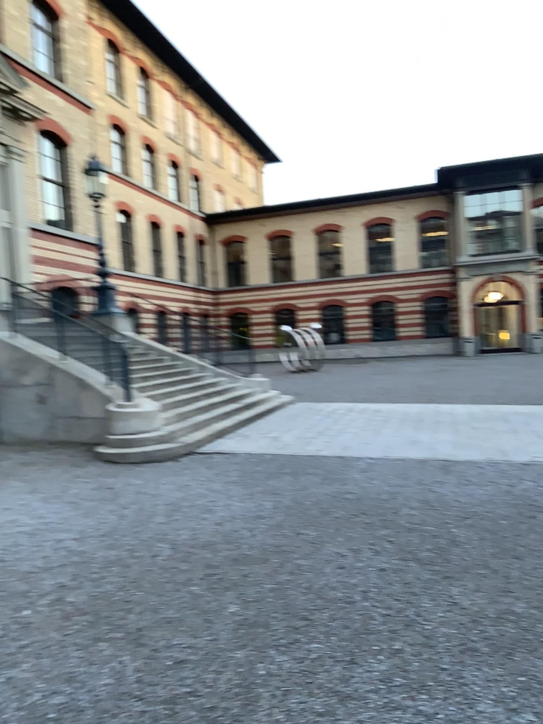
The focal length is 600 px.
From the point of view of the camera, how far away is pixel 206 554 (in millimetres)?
4422

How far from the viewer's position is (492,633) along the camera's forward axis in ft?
10.3

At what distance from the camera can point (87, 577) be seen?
160 inches

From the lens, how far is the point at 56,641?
3.18 metres

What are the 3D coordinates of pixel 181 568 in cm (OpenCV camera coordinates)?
(-62, 148, 416)

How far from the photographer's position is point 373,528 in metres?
4.88

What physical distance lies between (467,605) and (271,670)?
128 cm

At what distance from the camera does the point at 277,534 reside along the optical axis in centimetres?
482

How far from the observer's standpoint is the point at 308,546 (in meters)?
4.55

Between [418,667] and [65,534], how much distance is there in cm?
317

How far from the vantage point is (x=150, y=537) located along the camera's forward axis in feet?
15.8

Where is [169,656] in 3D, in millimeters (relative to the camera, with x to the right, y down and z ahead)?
(-504, 1514, 3027)

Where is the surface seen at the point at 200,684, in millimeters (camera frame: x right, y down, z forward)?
(-321, 1523, 2785)

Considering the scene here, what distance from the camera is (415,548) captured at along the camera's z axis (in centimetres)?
441
